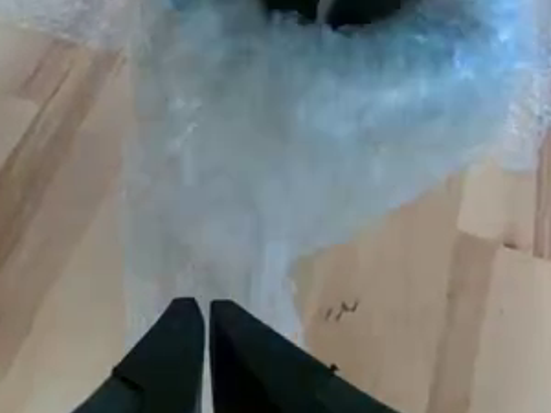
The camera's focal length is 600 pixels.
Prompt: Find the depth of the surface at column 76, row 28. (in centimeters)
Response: It's 27.3 centimeters away.

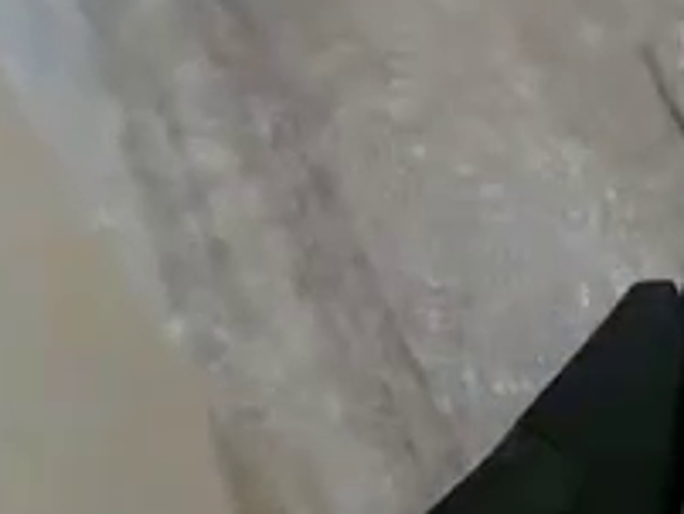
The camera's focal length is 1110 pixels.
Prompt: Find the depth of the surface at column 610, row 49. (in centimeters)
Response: It's 12.2 centimeters away.

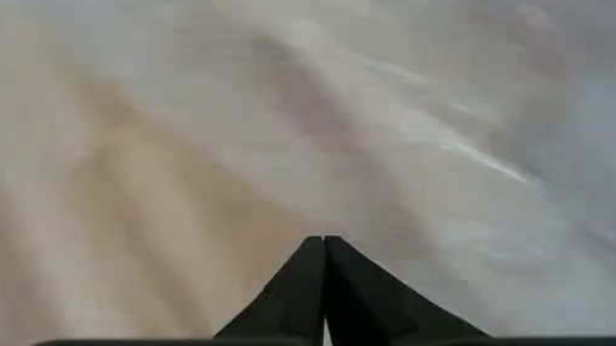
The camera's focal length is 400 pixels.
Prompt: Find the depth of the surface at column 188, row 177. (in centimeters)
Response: It's 19.7 centimeters away.

